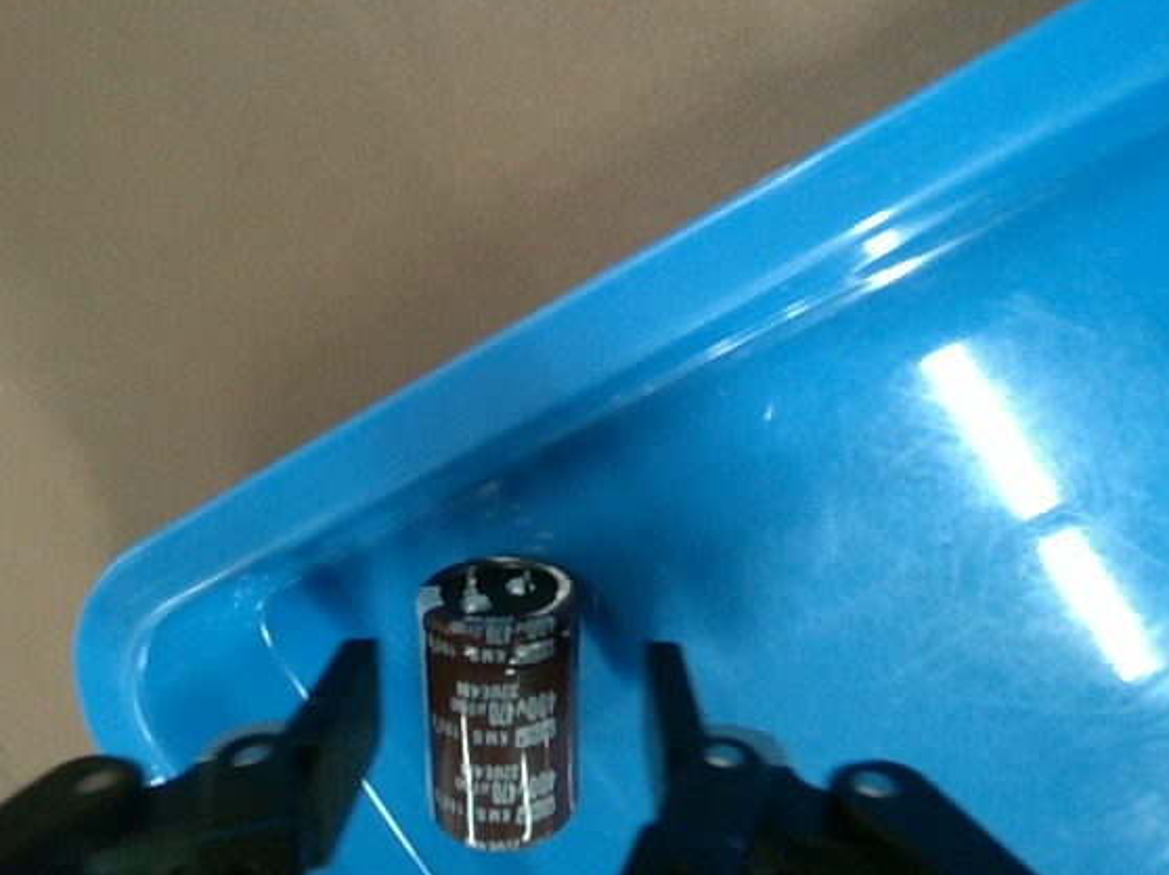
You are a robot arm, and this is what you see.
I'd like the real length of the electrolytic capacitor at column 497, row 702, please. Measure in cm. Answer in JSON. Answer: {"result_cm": 5.1}
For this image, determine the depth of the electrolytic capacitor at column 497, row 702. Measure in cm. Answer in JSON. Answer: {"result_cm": 13.5}
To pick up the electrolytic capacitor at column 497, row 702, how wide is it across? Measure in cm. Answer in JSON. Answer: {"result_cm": 2.5}
